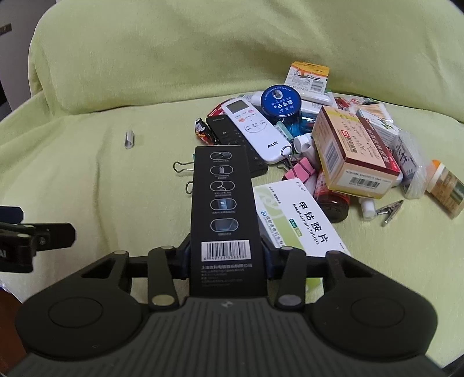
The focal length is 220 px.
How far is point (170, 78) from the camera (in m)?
0.490
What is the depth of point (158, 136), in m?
0.377
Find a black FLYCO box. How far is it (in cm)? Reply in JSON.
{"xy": [226, 257], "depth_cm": 10.5}
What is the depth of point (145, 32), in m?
0.416
